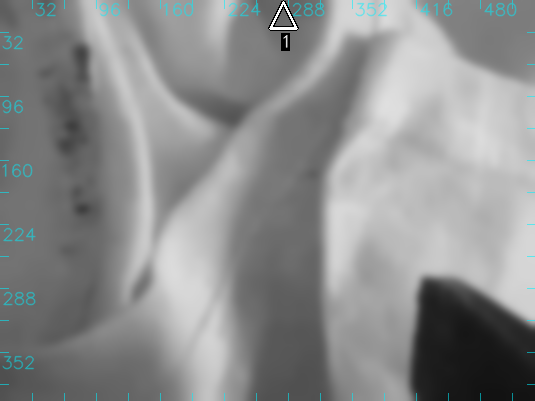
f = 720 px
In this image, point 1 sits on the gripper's right.
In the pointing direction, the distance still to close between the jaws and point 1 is 4.8 centimetres.
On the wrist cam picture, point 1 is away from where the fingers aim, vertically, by 4.4 centimetres up.
